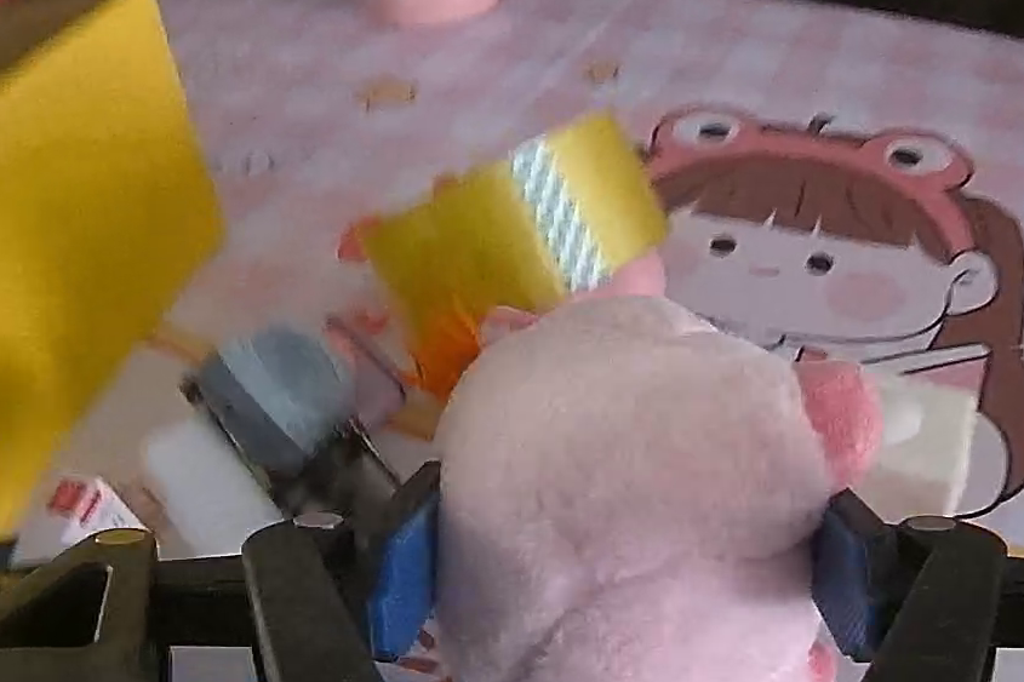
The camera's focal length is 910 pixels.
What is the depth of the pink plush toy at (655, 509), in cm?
12.3
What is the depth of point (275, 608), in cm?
7.4
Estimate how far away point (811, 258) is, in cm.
32.9
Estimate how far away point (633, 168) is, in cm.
26.7
